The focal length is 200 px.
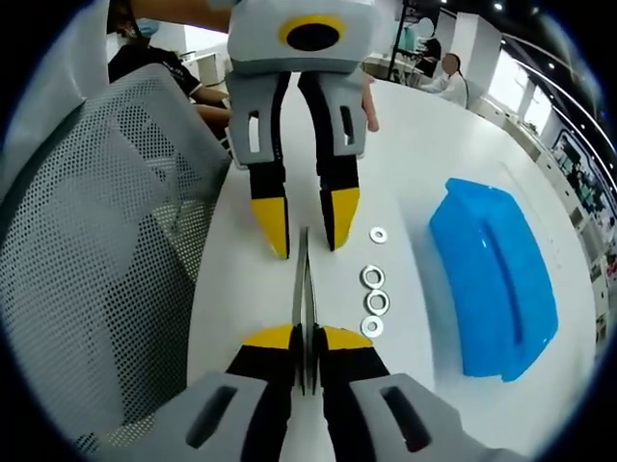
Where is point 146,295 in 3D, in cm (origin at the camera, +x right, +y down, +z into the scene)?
(-14.6, 5.3, 13.1)

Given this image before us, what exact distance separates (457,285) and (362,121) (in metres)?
0.143

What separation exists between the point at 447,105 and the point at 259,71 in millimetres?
786

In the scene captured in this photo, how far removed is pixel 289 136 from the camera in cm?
25.0

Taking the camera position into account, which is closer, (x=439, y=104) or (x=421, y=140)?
(x=421, y=140)

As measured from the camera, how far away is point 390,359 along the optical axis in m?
0.112

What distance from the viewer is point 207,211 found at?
204mm

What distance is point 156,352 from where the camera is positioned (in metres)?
0.118

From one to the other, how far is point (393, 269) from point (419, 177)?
0.458 ft

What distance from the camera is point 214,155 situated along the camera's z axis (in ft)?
0.676

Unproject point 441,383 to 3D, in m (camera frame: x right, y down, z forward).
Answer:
(0.097, 0.110, 0.098)

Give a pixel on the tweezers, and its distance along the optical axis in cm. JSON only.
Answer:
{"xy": [302, 280], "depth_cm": 14.2}

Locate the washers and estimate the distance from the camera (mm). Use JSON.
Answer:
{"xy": [371, 278], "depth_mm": 146}

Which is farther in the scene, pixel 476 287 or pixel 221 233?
pixel 221 233

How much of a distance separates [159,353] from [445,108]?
34.07 inches

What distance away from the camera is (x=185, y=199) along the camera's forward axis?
18.4 centimetres

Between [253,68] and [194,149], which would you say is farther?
[194,149]

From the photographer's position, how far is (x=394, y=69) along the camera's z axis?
1.526 metres

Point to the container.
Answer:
(500, 270)

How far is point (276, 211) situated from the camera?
126 mm
